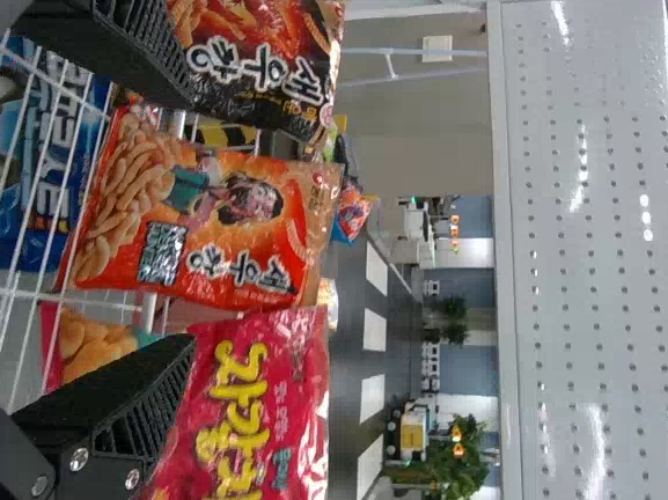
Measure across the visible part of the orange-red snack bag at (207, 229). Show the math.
Real span ≈ 20.1 cm
Endpoints: (91, 196), (317, 260)
Span in the image = √((317 − 91)² + (260 − 196)²) = 235 px
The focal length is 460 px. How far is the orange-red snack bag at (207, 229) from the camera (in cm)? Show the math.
Distance = focal length × real span ÷ span in the image = 460 × 20.1 ÷ 235 = 39.3 cm
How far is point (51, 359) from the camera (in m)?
0.34
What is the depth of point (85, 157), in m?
0.42
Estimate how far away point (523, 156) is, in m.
0.43
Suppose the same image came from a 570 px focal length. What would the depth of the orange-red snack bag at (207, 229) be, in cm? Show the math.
Distance = focal length × real span ÷ span in the image = 570 × 20.1 ÷ 235 = 48.8 cm
